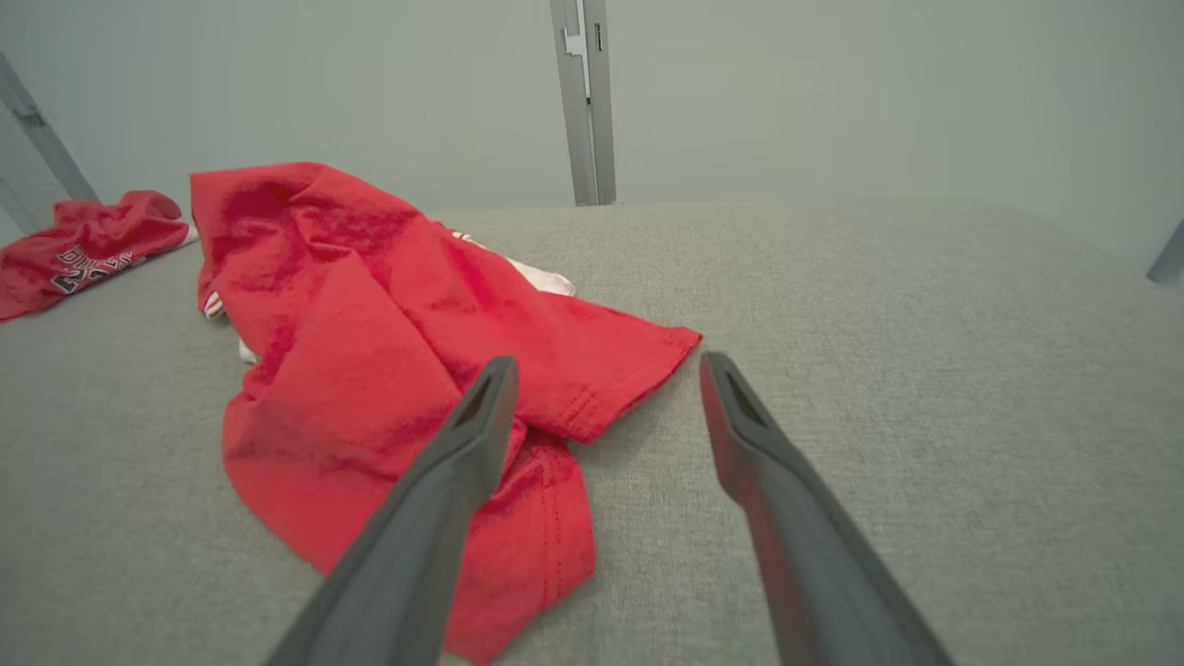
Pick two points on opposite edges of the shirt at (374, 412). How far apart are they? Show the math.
Physical span ≈ 18.8 cm
Edges: (307, 561), (455, 236)
Span in the image = √((455 − 307)² + (561 − 236)²) = 357 px
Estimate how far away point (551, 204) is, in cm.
78.9
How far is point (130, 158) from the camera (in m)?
0.803
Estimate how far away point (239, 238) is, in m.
0.260
